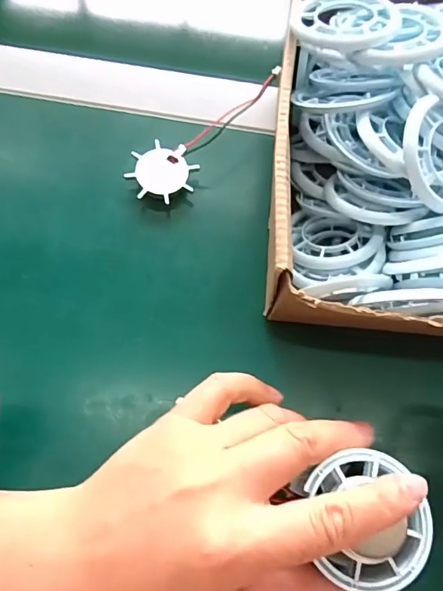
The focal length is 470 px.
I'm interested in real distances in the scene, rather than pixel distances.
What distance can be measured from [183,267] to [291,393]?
10.3 centimetres

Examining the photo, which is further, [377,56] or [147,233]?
[147,233]

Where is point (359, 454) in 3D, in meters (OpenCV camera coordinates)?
(0.061, 0.070, 0.206)

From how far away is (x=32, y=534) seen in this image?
18.9 centimetres

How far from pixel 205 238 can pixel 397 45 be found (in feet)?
0.499

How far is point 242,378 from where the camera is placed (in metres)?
0.228

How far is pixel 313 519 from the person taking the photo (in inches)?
6.82

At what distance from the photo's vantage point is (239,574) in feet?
0.544

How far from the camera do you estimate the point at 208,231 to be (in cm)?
31.2

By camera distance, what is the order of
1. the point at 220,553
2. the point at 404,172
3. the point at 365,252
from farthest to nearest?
the point at 365,252
the point at 404,172
the point at 220,553

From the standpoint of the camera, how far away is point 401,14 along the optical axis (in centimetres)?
24.7

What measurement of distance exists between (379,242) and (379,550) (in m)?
0.150

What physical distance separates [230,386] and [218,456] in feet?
0.130

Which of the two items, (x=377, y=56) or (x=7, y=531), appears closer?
(x=7, y=531)

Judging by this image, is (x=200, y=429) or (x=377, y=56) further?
(x=377, y=56)

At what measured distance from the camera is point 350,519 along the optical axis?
175mm

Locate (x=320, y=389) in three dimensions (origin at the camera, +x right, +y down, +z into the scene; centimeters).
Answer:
(6.1, 5.8, 28.9)

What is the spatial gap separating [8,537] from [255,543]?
101 mm

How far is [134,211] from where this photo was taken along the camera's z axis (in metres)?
0.296

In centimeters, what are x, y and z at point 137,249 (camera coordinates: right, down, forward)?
(-5.3, -2.9, 29.2)

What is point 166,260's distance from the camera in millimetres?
293

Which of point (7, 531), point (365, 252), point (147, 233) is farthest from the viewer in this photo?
point (147, 233)

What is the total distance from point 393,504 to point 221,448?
7.0 cm
